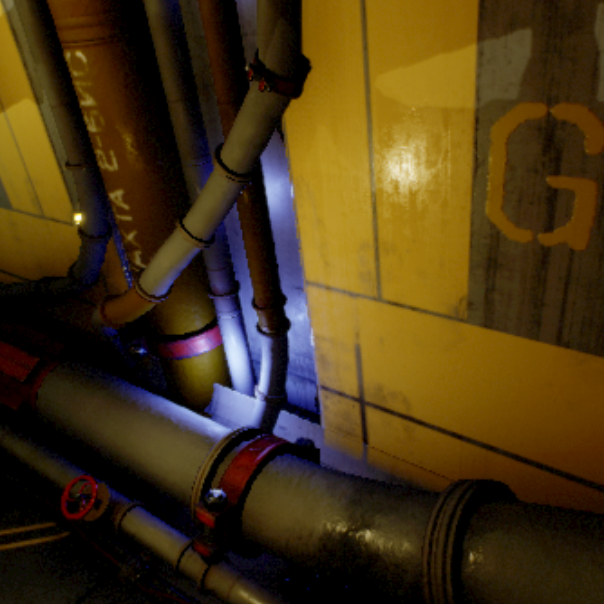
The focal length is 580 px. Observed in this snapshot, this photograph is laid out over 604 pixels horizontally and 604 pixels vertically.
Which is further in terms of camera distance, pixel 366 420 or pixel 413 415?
pixel 366 420

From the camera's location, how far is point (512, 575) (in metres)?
3.02

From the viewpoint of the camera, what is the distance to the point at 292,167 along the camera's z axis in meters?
4.07

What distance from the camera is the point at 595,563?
2.82 meters

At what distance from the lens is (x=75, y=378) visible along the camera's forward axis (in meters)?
5.84

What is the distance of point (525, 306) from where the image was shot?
11.6 feet

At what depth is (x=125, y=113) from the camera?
4618 mm

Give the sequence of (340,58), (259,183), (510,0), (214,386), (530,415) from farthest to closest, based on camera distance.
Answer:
(214,386) > (259,183) > (530,415) > (340,58) > (510,0)

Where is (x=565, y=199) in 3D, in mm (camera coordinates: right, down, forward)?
(1393, -540, 3095)

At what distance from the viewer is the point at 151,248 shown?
5233 mm

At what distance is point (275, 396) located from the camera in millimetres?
5492

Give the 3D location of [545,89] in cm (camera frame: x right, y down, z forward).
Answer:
(120, -105, 289)

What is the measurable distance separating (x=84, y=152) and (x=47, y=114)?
75 centimetres

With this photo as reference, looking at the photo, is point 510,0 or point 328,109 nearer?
point 510,0

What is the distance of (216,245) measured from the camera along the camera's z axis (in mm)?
5128

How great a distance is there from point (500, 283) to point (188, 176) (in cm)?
266

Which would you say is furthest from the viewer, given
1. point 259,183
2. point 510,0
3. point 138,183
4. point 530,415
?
point 138,183

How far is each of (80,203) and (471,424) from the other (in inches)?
157

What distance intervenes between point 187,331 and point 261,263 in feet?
4.38

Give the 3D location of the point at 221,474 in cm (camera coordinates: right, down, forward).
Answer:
(-64, 138, 459)

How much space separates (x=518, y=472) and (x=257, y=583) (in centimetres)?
208

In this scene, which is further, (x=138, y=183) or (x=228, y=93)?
(x=138, y=183)

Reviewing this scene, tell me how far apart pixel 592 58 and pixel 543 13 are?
311 millimetres
